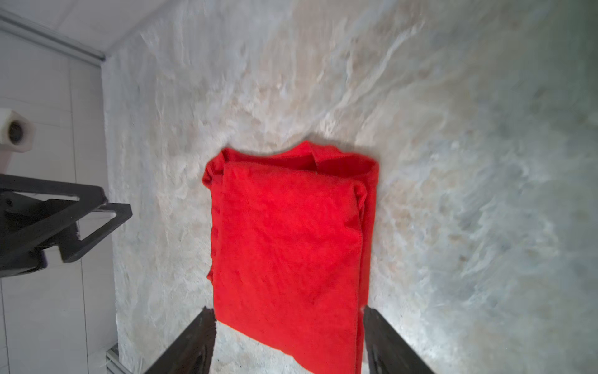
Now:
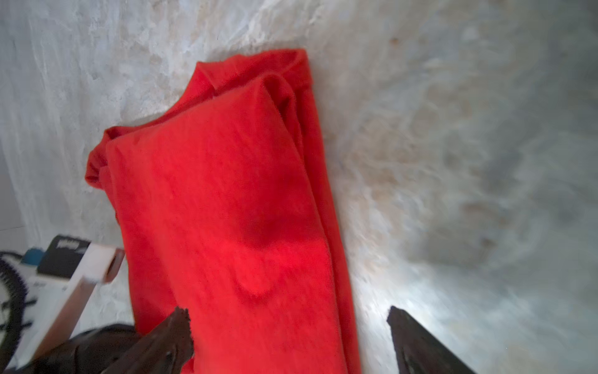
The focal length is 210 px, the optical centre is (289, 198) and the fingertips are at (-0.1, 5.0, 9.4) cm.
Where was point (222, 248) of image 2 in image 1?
[294, 260]
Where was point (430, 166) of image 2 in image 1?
[432, 211]
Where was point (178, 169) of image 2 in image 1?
[278, 203]
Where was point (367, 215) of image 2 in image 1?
[392, 236]
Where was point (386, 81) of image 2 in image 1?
[408, 161]
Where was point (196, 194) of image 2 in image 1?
[286, 222]
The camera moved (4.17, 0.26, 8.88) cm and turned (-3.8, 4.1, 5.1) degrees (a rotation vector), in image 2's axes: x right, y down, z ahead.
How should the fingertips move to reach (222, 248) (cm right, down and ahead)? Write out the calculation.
Same point in image 1: (294, 260)
Lens distortion: small
Without the rotation = (294, 260) rotated by (3.8, -4.1, -5.1) degrees = (284, 245)
Disparity in x = 284 - 222 = 62 px
Pixels from centre = 284 - 289 = -5 px
Depth = (focal length * move right - pixels from centre * move ahead) / disparity = (210 * 4.17 - (-5) * 8.88) / 62 = (875.7 - (-44.4)) / 62 = 920.1 / 62 = 14.8 cm
Right of the camera ≈ -4.7 cm
Down from the camera ≈ 3.3 cm
Offset = (right, down, depth) - fingertips = (-4.7, 3.3, 14.8) - (-0.1, 5.0, 9.4) = (-4.6, -1.7, 5.4) cm
Between the fingers? no
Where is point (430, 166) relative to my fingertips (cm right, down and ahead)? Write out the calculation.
Same point in image 1: (432, 211)
Lens distortion: small
Without the rotation = (432, 211) rotated by (3.8, -4.1, -5.1) degrees = (411, 185)
Disparity in x = 411 - 430 = -19 px
Pixels from centre = 411 - 289 = 122 px
Depth = (focal length * move right - pixels from centre * move ahead) / disparity = (210 * 4.17 - 122 * 8.88) / (-19) = (875.7 - 1083.36) / (-19) = -207.66 / (-19) = 10.9 cm
Right of the camera = (x - centre x) * depth / focal length = (430 - 289) * 10.9 / 210 = 7.3 cm
Down from the camera = (y - centre y) * depth / focal length = (166 - 198) * 10.9 / 210 = -1.7 cm
Offset = (right, down, depth) - fingertips = (7.3, -1.7, 10.9) - (-0.1, 5.0, 9.4) = (7.4, -6.7, 1.5) cm
Between the fingers? no
